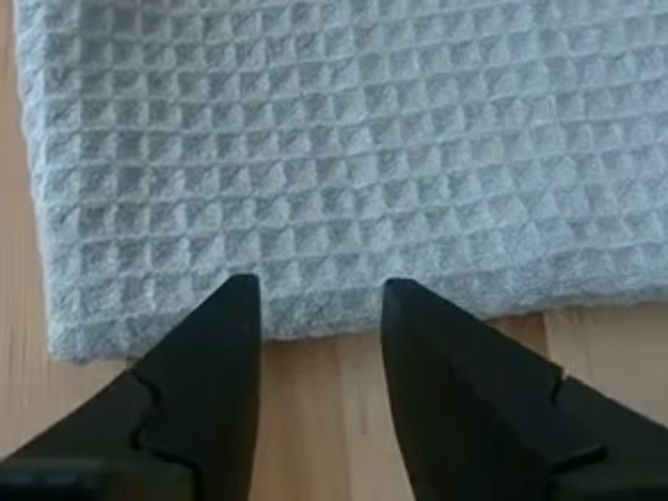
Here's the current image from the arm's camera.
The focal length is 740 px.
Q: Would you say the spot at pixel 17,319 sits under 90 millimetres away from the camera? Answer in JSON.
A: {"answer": false}
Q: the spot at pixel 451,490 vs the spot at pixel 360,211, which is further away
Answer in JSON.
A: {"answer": "spot at pixel 360,211"}
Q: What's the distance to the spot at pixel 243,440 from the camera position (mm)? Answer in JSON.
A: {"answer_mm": 84}
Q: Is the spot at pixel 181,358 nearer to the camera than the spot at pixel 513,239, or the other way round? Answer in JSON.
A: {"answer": "spot at pixel 181,358"}
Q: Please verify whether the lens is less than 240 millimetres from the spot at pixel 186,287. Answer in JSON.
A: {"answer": true}
